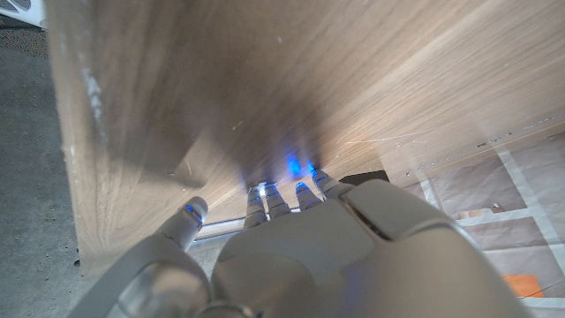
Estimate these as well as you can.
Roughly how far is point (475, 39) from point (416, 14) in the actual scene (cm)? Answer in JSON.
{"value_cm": 4}
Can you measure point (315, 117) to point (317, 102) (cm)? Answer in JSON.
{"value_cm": 1}
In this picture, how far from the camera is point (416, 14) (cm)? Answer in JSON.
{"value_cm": 6}
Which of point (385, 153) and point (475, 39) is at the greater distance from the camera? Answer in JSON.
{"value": "point (385, 153)"}
